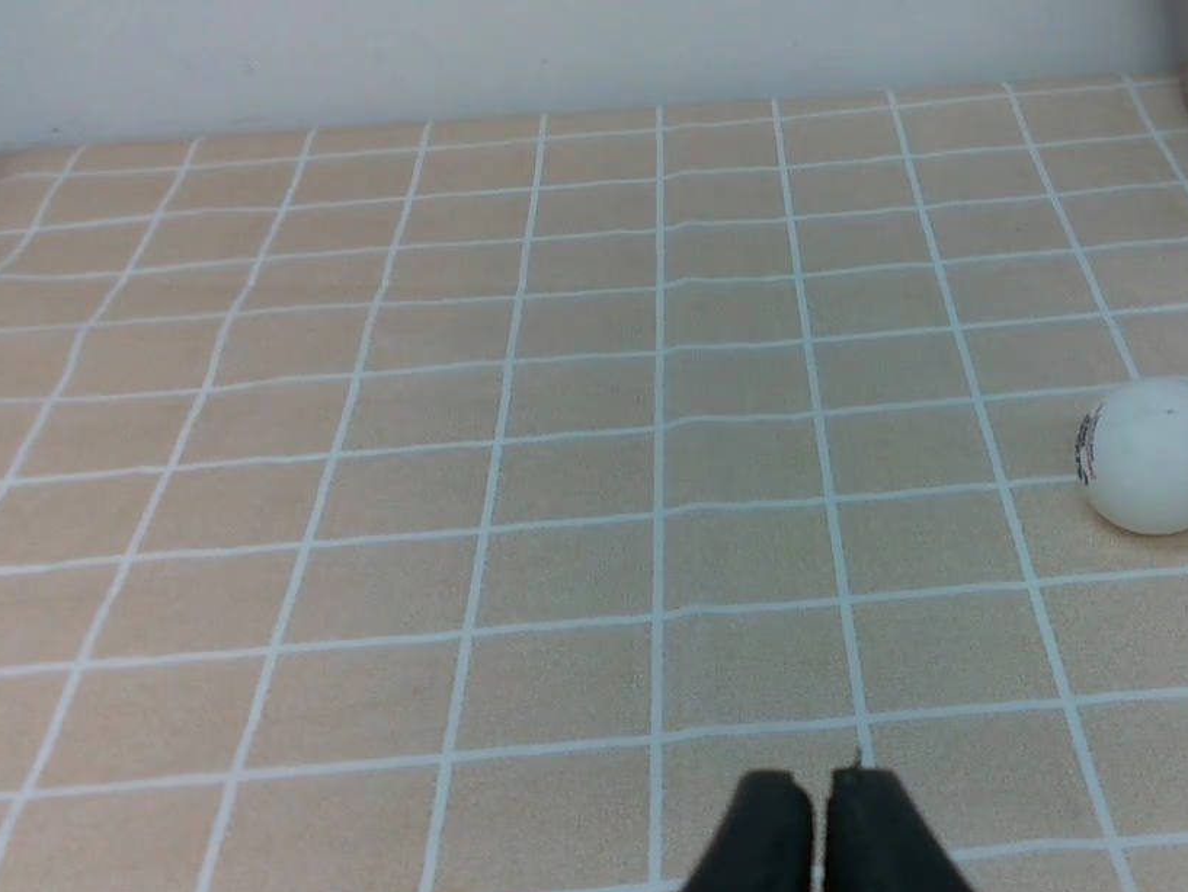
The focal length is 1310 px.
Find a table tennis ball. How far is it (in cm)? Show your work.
Position in the image: (1155, 441)
Opposite edges: (1136, 381), (1179, 529)
Apparent span = √((1179 - 1136)² + (529 - 381)²) = 154 px
Physical span ≈ 3.9 cm
Distance from the camera = focal length × physical span / apparent span = 1310 × 3.9 / 154 = 33.2 cm
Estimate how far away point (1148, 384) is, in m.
0.331
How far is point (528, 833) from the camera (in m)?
0.287
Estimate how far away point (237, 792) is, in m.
0.300
